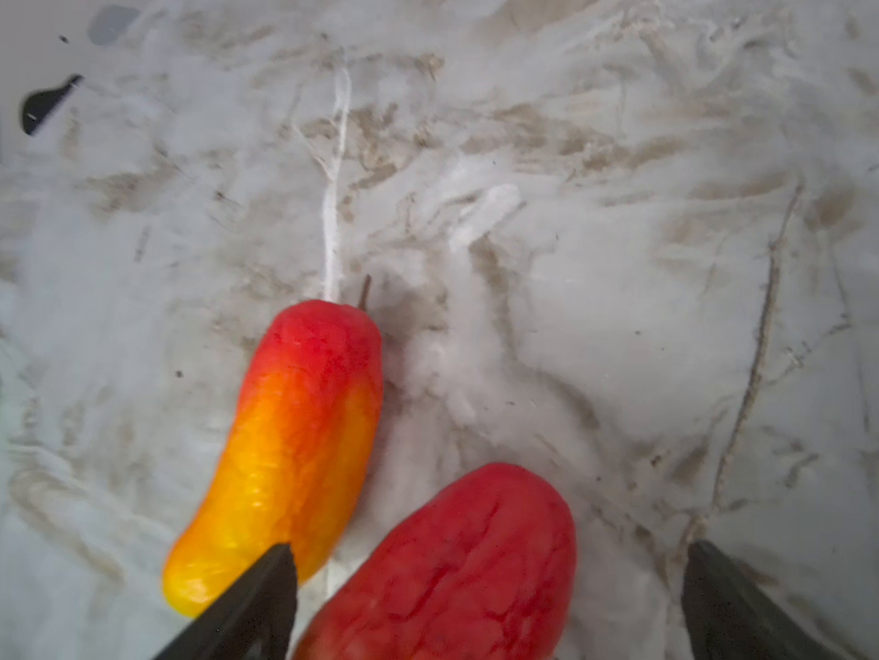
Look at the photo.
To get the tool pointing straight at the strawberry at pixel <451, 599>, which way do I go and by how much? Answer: 7 millimeters to the left, then 5 millimeters down
